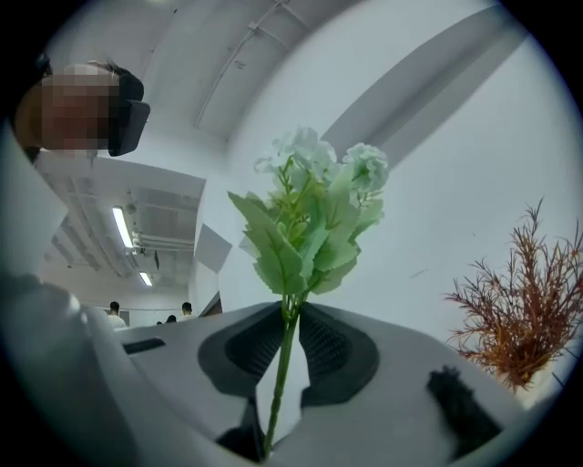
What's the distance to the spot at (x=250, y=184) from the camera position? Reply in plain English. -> It's roughly 68.1cm from the lens.
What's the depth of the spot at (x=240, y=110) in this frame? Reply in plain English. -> Looks like 128.4cm.
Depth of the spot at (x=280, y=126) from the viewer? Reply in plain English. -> 55.2cm or so.
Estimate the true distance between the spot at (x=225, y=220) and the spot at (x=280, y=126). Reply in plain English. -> Around 57.1cm.
